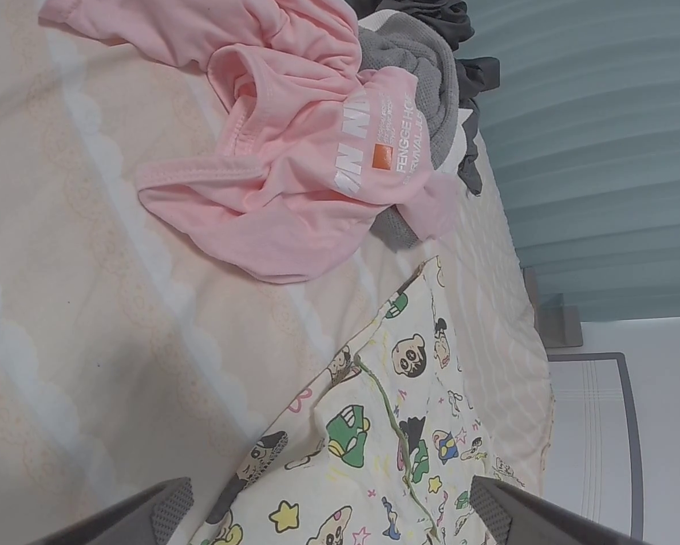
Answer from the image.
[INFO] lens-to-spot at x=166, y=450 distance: 11 cm
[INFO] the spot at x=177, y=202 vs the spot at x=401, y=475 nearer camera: The spot at x=177, y=202
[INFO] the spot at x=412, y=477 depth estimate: 26 cm
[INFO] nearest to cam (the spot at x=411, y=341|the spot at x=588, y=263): The spot at x=411, y=341
